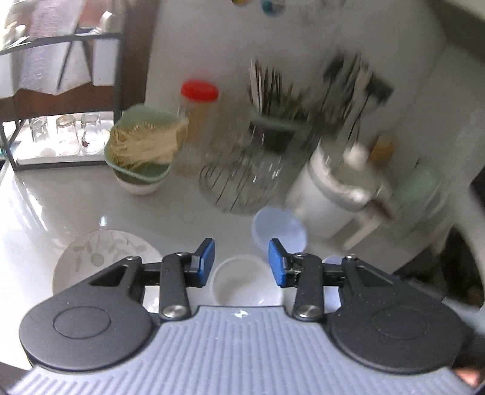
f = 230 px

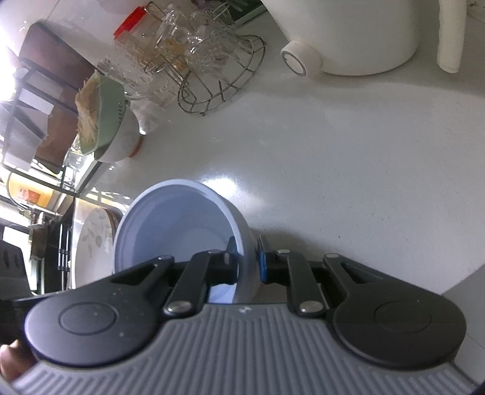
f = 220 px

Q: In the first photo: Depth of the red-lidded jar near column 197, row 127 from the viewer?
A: Roughly 48.1 cm.
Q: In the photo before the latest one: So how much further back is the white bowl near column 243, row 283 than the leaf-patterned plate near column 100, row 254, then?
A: Estimated 9.0 cm.
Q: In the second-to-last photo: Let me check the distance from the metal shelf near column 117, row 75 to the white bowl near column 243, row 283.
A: Estimated: 43.5 cm.
